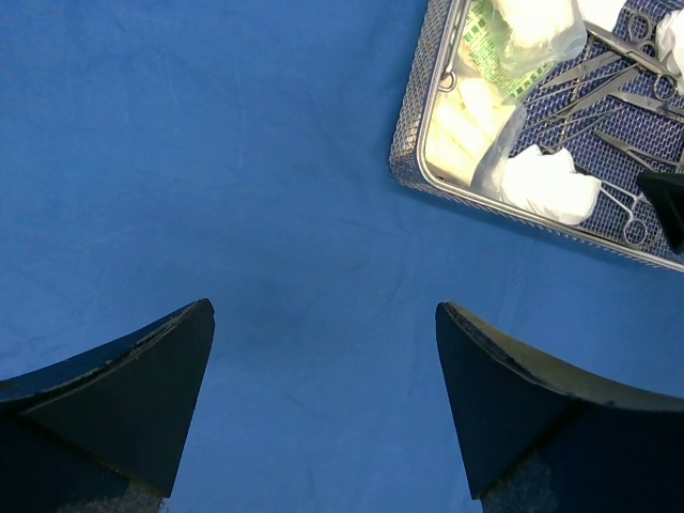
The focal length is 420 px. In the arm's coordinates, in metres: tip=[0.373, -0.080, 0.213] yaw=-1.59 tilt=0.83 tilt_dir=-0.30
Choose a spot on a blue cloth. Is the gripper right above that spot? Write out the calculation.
Blue cloth: pixel (196, 146)
Where the gripper would land: (267, 260)
Offset right in the picture ≈ -0.052 m
Offset up in the picture ≈ 0.085 m
Picture right, in the arm's axes = (cos(yaw), sin(yaw)) = (cos(-1.59), sin(-1.59)) = (-0.019, -1.000)
Picture up, in the arm's axes = (-sin(yaw), cos(yaw)) = (1.000, -0.019)
Move = offset right × picture right + offset up × picture up = -0.052 × (-0.019, -1.000) + 0.085 × (1.000, -0.019) = (0.086, 0.050) m
Target = tip + move = (0.373, -0.080) + (0.086, 0.050) = (0.459, -0.030) m
Distance to move = √(0.086² + 0.050²) = 0.099 m
Lined up (within 0.02 m)? 0.099 ≥ 0.02, so no
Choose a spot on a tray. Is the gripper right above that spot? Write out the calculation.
Tray: pixel (658, 136)
Where the gripper would land: (267, 260)
Offset right in the picture ≈ 0.392 m
Offset up in the picture ≈ 0.120 m
Picture right, in the arm's axes = (cos(yaw), sin(yaw)) = (cos(-1.59), sin(-1.59)) = (-0.019, -1.000)
Picture up, in the arm's axes = (-sin(yaw), cos(yaw)) = (1.000, -0.019)
Move = offset right × picture right + offset up × picture up = 0.392 × (-0.019, -1.000) + 0.120 × (1.000, -0.019) = (0.113, -0.394) m
Target = tip + move = (0.373, -0.080) + (0.113, -0.394) = (0.486, -0.474) m
Distance to move = √(0.113² + (-0.394)²) = 0.410 m
Lined up (within 0.02 m)? 0.410 ≥ 0.02, so no
